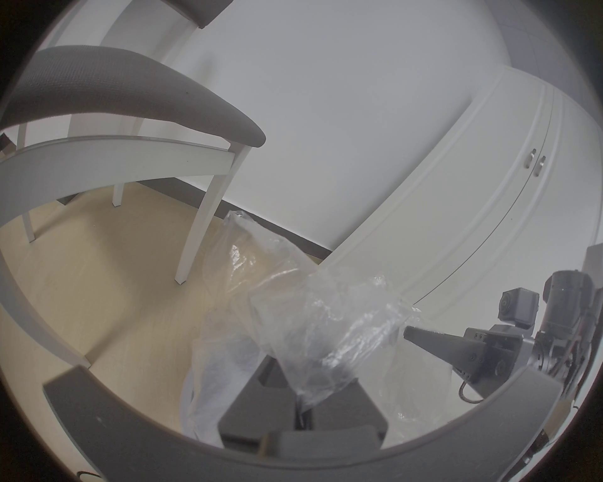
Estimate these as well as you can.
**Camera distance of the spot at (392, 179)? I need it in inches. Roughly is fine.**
33 inches.

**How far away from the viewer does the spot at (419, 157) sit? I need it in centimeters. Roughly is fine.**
75 centimeters.

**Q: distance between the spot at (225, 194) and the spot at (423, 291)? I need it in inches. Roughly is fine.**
33 inches.

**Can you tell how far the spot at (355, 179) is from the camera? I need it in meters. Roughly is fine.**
0.78 meters.

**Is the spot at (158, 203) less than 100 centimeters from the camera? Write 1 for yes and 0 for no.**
1

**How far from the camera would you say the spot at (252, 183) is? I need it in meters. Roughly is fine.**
0.66 meters.

